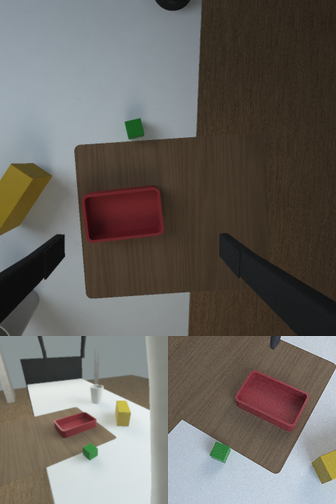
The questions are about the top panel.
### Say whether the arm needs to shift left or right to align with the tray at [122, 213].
left

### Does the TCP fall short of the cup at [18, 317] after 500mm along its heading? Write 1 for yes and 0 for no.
0

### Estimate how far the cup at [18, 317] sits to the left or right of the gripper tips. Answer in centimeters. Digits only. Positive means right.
-24.1

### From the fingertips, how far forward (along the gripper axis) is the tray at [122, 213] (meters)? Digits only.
0.279

